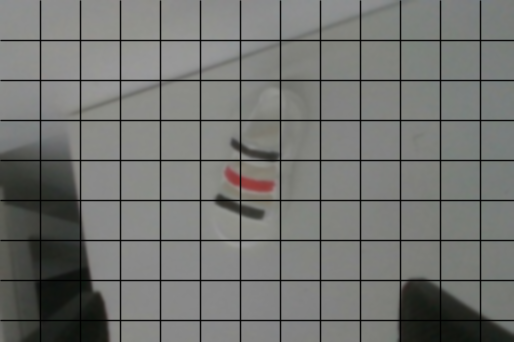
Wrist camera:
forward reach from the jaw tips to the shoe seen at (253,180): 24.3 cm
